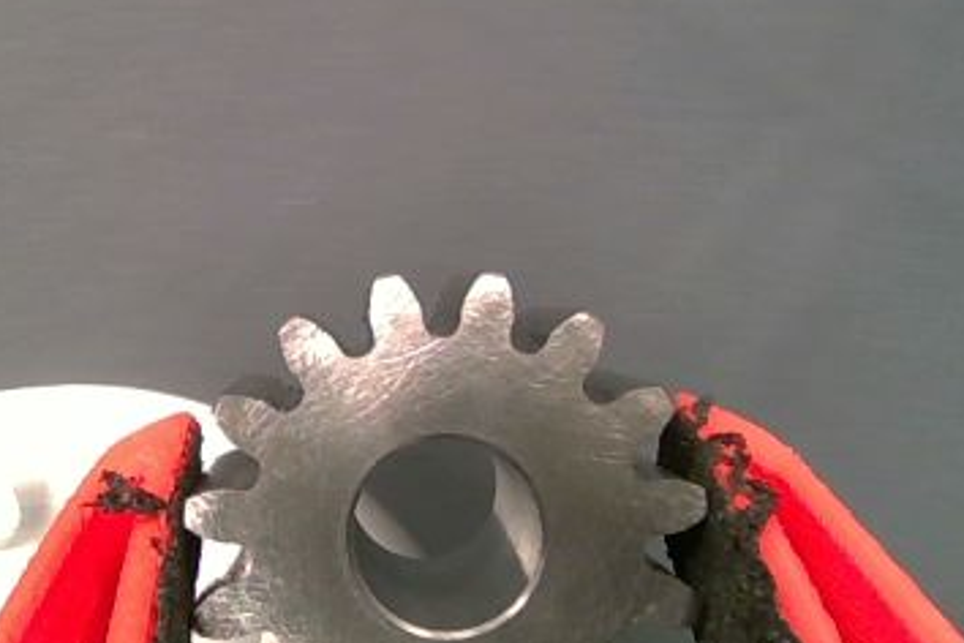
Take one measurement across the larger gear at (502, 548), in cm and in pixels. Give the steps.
Physical size ≈ 3.6 cm
Edges: (214, 490), (681, 584)
Size in the image = sqrt((681 - 214)^2 + (584 - 490)^2) = 476 px
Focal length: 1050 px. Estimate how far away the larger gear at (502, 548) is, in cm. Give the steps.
Distance = focal length * physical size / size in the image = 1050 * 3.6 / 476 = 7.9 cm
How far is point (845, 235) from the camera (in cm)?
17.9
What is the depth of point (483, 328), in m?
0.081
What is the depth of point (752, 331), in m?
0.176
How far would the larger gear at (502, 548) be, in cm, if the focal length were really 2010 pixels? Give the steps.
Distance = focal length * physical size / size in the image = 2010 * 3.6 / 476 = 15.2 cm
